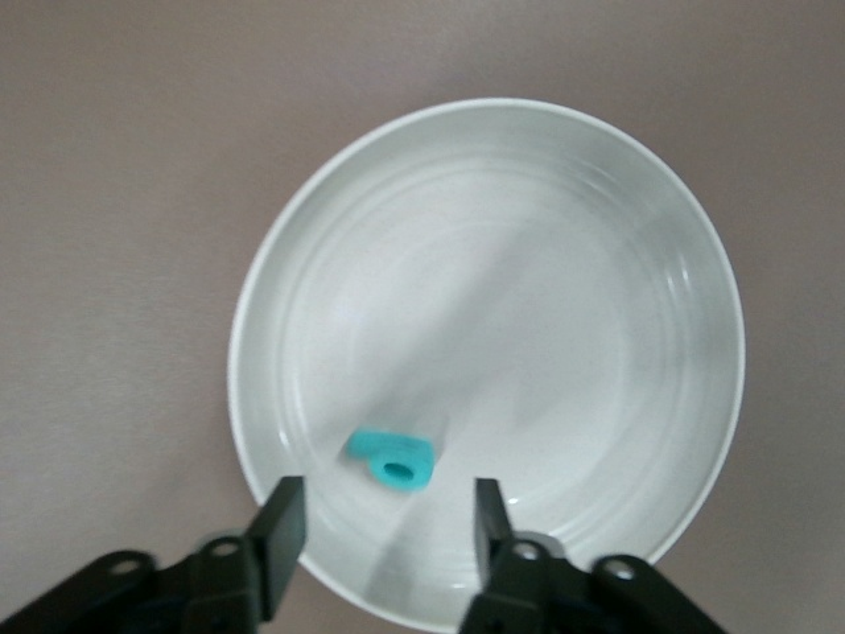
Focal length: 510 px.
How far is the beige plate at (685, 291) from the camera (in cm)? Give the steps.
Real span ≈ 19.6 cm
Edges: (235, 441), (730, 269)
Apparent span = √((730 − 235)² + (441 − 269)²) = 524 px
Distance = focal length × real span ÷ apparent span = 510 × 19.6 ÷ 524 = 19.1 cm
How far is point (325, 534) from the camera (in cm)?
18.6
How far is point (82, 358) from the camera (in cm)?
18.5
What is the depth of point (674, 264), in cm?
20.9
